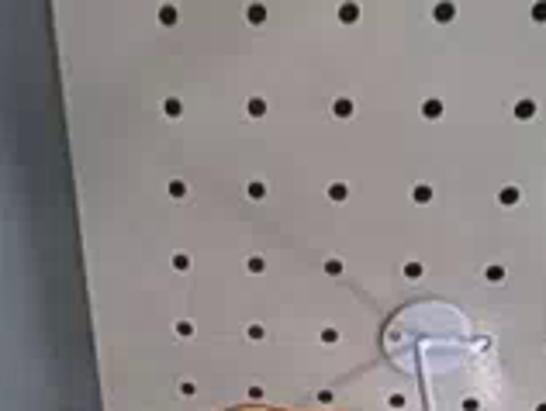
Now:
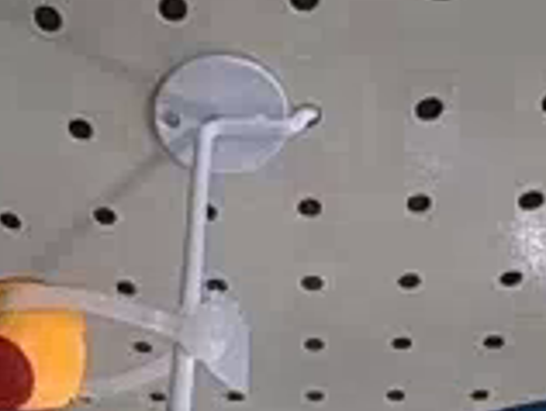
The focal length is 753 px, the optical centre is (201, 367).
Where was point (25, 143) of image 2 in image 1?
[288, 342]
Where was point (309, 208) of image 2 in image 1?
[470, 406]
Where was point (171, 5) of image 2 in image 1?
[412, 268]
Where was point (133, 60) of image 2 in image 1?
[381, 297]
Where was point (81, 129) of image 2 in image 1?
[330, 336]
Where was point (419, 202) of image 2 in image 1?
out of view
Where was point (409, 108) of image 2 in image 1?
out of view
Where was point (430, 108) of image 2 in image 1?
out of view
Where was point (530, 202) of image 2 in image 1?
out of view
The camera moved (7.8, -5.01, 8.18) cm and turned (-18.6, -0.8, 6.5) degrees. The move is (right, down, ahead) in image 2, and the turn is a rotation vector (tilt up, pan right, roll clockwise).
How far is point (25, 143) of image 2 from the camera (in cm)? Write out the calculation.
Match in image 1: (288, 342)
Lens distortion: small
With the camera's turn undone = (288, 342) rotated by (18.6, 0.8, -6.5) degrees = (287, 74)
Disparity in x = 287 - 25 = 262 px
Pixels from centre = 287 - 201 = 86 px
Depth = (focal length * move right - pixels from centre * move ahead) / disparity = (753 * 7.8 - 86 * 8.18) / 262 = (5873.4 - 703.48) / 262 = 5169.92 / 262 = 19.7 cm
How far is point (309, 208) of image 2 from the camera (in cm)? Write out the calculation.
Match in image 1: (470, 406)
Lens distortion: small
With the camera's turn undone = (470, 406) rotated by (18.6, 0.8, -6.5) degrees = (483, 123)
Disparity in x = 483 - 309 = 174 px
Pixels from centre = 483 - 201 = 282 px
Depth = (focal length * move right - pixels from centre * move ahead) / disparity = (753 * 7.8 - 282 * 8.18) / 174 = (5873.4 - 2306.76) / 174 = 3566.64 / 174 = 20.5 cm
